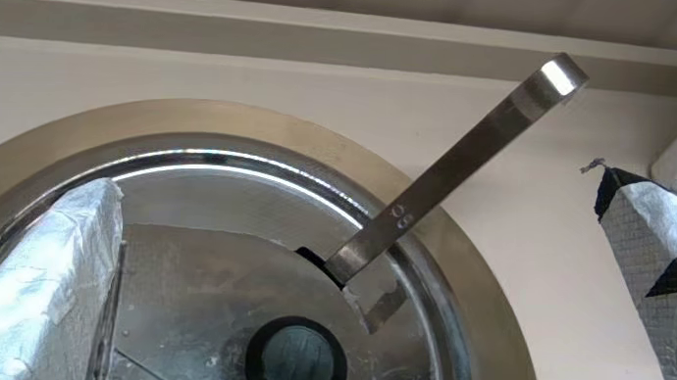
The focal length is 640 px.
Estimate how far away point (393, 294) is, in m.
0.306
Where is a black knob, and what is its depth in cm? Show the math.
Pixel: (294, 356)
Opposite edges: (247, 378), (343, 354)
Size in pixels = √((343 - 247)² + (378 - 354)²) = 99 px
True size ≈ 4.4 cm
Distance from the camera = focal length · true size / size in pixels = 640 · 4.4 / 99 = 28.4 cm
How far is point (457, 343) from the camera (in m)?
0.299
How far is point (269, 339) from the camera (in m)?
0.268
